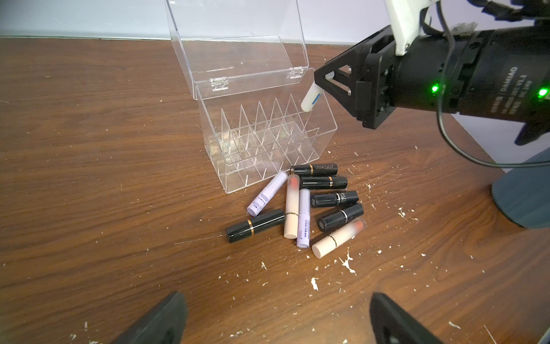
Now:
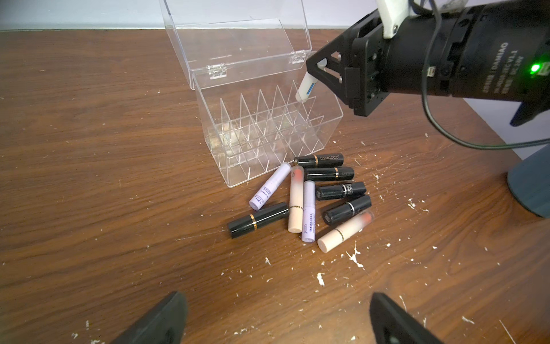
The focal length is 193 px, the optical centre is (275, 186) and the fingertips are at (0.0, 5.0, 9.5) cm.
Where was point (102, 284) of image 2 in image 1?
[101, 286]
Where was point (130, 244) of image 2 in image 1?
[130, 247]
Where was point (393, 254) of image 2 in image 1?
[384, 260]
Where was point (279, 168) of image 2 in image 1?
[276, 176]
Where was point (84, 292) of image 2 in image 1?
[83, 293]
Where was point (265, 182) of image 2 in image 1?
[262, 189]
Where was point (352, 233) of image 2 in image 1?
[345, 240]
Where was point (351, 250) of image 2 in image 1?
[343, 256]
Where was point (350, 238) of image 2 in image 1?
[343, 245]
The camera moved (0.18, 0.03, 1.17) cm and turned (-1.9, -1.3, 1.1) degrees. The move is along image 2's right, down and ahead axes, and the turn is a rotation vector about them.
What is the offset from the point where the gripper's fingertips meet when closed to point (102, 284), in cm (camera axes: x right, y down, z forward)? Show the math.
In image 1: (101, 286)
Lens distortion: small
With the camera's turn undone = (101, 286) rotated by (1.9, 1.3, -1.1) degrees = (113, 279)
Disparity in x = 113 - 102 = 11 px
Pixels from centre = 113 - 275 = -162 px
Depth = (focal length * move right - pixels from centre * move ahead) / disparity = (193 * 0.18 - (-162) * 1.17) / 11 = (34.74 - (-189.54)) / 11 = 224.28 / 11 = 20.4 cm
Right of the camera ~ -18.3 cm
Down from the camera ~ 9.6 cm
From the fingertips = (right, down, depth) - fingertips = (-18.3, 9.6, 20.4) - (0.0, 5.0, 9.5) = (-18.3, 4.6, 10.9) cm
Between the fingers? no
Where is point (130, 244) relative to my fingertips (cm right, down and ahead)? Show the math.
In image 1: (130, 247)
Lens distortion: small
With the camera's turn undone = (130, 247) rotated by (1.9, 1.3, -1.1) degrees = (139, 242)
Disparity in x = 139 - 130 = 9 px, too small to triangulate
Estimated depth ~ 21.9 cm
Right of the camera ~ -16.4 cm
Down from the camera ~ 6.0 cm
From the fingertips = (right, down, depth) - fingertips = (-16.4, 6.0, 21.9) - (0.0, 5.0, 9.5) = (-16.4, 1.0, 12.4) cm
Between the fingers? no
